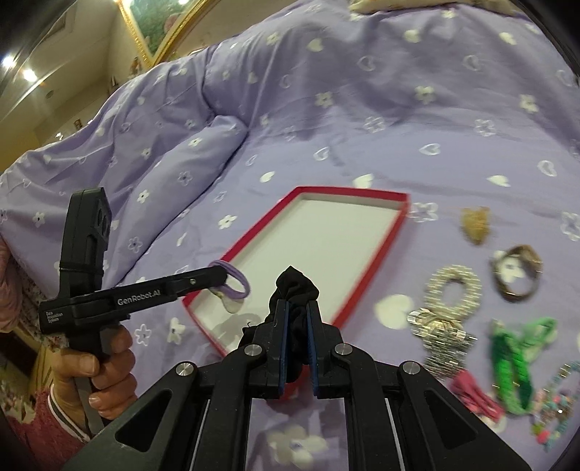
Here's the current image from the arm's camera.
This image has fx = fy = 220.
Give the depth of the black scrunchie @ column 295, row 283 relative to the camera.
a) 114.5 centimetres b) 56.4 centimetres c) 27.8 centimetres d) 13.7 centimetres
d
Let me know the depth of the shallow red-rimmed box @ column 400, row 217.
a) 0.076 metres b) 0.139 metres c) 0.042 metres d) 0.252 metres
d
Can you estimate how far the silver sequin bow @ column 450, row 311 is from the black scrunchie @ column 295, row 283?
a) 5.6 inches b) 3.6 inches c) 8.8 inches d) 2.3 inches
a
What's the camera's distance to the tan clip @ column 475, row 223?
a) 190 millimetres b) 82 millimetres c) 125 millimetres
a
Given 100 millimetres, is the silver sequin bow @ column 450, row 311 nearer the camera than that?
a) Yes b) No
b
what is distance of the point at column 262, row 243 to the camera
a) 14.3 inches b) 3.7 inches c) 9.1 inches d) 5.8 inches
a
